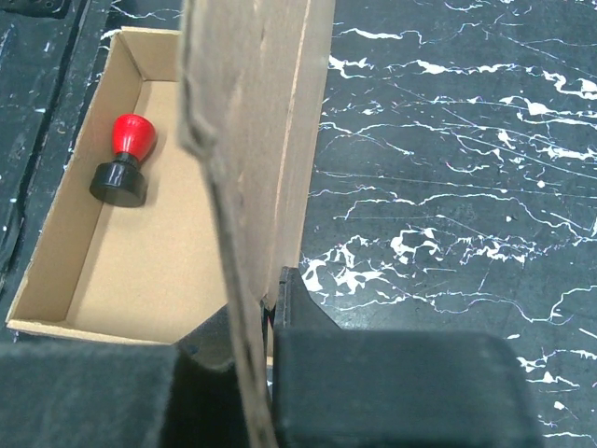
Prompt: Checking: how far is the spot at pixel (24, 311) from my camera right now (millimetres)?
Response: Its depth is about 278 millimetres.

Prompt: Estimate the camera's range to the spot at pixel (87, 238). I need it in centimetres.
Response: Roughly 33.8 centimetres from the viewpoint.

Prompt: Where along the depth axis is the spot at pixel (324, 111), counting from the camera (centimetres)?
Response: It's 39.4 centimetres away.

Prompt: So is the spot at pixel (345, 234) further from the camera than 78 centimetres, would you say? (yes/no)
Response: no

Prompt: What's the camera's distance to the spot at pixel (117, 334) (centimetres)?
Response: About 31.6 centimetres from the camera.

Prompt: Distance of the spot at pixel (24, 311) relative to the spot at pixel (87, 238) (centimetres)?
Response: 7.8 centimetres

